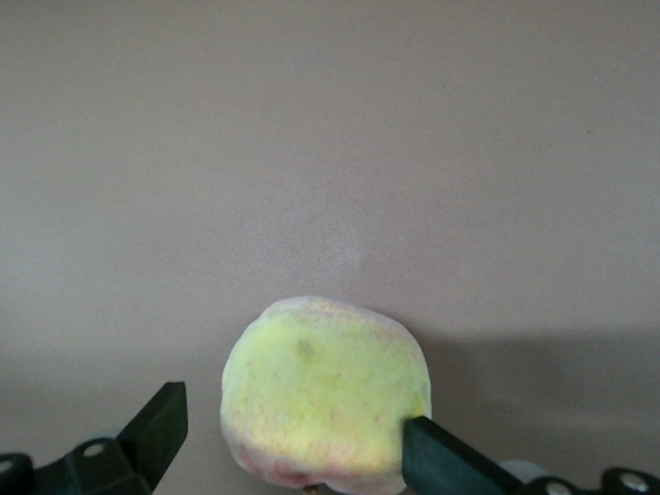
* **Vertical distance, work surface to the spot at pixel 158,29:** 0 cm
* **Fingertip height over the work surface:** 3 cm
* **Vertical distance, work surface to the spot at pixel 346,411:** 7 cm
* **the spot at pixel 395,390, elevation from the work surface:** 6 cm
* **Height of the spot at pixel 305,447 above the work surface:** 7 cm
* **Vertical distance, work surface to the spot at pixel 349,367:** 7 cm
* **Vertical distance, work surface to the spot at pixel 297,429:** 8 cm
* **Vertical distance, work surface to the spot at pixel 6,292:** 0 cm
